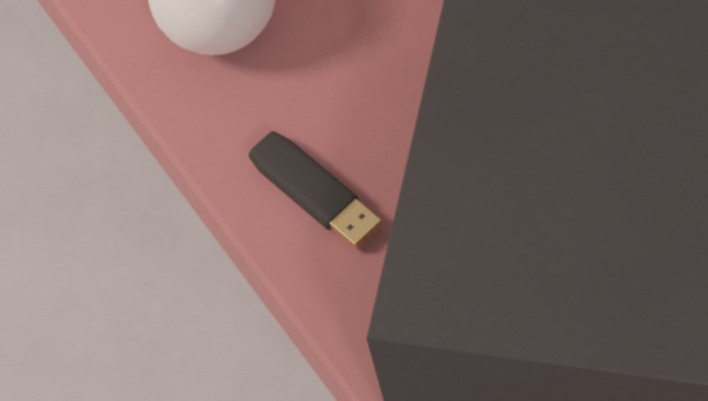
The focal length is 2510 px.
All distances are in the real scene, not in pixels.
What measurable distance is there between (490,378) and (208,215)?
0.14 m

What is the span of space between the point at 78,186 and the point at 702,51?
87.2cm

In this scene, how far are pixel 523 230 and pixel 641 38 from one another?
0.07 metres

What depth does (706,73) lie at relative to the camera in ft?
2.48

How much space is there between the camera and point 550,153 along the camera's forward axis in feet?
2.46

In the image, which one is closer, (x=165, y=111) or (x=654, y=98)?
(x=654, y=98)

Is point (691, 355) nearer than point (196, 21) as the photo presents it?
Yes

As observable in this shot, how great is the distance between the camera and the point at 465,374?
0.74m

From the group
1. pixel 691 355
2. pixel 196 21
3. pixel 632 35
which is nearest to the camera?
pixel 691 355

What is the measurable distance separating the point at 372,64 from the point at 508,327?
150mm

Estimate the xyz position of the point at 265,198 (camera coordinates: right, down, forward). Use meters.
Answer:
(-0.029, -0.001, 0.823)

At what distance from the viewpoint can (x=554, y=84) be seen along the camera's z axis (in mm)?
761

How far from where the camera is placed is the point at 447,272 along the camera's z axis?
0.73m

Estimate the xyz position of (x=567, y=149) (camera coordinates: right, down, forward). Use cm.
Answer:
(6.4, -1.5, 74.9)

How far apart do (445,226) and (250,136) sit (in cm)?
11.6

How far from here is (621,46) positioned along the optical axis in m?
0.77

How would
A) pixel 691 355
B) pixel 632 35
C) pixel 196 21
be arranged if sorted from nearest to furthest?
pixel 691 355 → pixel 632 35 → pixel 196 21

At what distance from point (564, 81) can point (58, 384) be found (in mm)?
810

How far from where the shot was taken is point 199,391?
1.51 m

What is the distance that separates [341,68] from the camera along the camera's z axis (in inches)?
33.23

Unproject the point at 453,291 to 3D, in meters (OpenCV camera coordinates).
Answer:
(0.029, 0.026, 0.731)

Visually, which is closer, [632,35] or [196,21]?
[632,35]

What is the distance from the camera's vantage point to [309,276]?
80.7cm
